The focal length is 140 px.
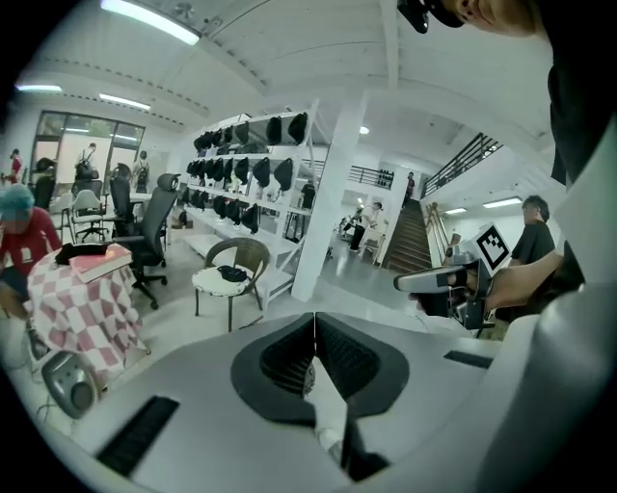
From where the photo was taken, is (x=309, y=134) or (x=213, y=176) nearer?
(x=309, y=134)

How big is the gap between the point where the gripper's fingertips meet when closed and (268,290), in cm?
133.3

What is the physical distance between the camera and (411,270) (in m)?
3.054

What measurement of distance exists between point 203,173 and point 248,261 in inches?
57.17

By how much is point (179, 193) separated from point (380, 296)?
18.501 feet

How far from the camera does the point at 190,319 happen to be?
0.910 m

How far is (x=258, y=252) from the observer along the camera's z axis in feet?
3.893

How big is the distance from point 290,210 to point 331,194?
1.670ft

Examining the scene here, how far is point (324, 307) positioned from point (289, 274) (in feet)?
2.009

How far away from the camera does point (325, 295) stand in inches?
68.56

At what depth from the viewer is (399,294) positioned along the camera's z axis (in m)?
1.918

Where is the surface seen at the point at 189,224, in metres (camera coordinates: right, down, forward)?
(-2.866, -0.446, 2.845)

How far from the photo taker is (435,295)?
185 mm

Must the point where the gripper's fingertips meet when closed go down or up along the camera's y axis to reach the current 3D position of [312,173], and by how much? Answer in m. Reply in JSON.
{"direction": "up", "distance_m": 0.756}

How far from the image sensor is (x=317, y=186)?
4.964ft

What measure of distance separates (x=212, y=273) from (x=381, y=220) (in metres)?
3.692

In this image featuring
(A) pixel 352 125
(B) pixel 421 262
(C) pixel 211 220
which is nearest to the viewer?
(A) pixel 352 125

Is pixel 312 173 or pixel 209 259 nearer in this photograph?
pixel 209 259

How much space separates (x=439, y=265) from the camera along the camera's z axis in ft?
9.188

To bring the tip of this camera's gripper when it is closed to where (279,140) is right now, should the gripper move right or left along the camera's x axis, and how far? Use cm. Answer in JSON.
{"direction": "left", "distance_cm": 29.0}

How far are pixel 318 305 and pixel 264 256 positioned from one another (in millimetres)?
957

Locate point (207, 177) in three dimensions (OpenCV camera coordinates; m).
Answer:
(-1.287, -0.828, 1.507)

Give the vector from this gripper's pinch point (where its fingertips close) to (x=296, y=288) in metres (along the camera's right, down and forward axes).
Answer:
(-0.180, 0.492, 1.604)

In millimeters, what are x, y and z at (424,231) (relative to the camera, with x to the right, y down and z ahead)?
(3165, -335, 3434)

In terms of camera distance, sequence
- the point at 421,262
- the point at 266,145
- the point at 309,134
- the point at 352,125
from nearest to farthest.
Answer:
1. the point at 309,134
2. the point at 352,125
3. the point at 266,145
4. the point at 421,262

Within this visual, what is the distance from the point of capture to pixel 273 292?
1503 millimetres

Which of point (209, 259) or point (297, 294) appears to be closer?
point (209, 259)
